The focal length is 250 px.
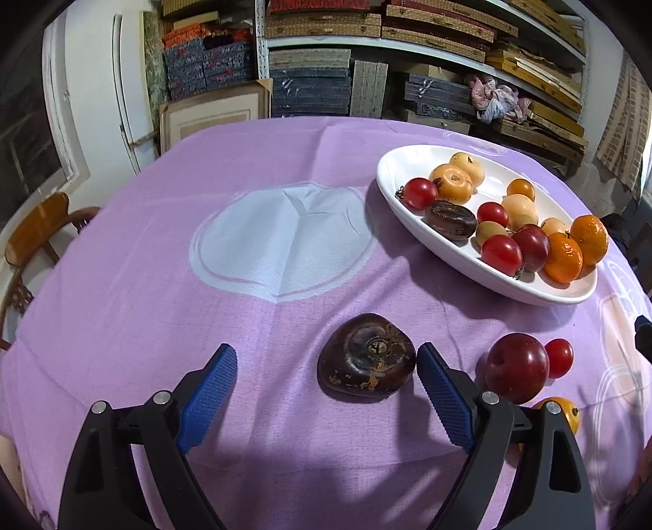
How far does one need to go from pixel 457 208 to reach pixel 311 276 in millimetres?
130

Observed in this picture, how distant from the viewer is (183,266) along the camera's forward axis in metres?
0.182

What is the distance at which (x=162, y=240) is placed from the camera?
0.676 ft

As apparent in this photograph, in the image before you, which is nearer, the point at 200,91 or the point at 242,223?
the point at 242,223

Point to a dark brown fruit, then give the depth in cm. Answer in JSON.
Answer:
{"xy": [367, 359], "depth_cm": 11.1}

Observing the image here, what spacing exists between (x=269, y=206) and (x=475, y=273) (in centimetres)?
19.0

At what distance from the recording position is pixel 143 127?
0.897 m

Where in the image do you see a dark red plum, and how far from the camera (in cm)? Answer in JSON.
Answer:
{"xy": [517, 368], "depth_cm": 9.2}

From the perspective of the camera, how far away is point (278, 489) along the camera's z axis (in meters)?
0.085

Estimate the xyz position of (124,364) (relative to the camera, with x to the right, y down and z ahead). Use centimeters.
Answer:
(-13.9, 5.9, 12.2)

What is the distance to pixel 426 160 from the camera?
0.267 meters

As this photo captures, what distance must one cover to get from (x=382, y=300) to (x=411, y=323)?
2.4 centimetres

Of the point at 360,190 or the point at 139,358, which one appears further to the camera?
the point at 360,190

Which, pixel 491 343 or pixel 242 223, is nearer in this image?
pixel 491 343

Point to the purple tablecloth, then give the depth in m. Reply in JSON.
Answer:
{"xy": [122, 310], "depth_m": 0.151}

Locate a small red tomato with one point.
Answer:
(558, 358)

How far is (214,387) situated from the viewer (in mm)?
88

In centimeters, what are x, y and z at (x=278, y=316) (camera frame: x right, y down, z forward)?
(-3.1, 2.3, 15.2)

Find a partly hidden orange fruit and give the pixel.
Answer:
[568, 411]

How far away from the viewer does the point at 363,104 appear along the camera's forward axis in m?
1.034

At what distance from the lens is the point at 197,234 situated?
209 millimetres

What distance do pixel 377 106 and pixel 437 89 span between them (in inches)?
12.93
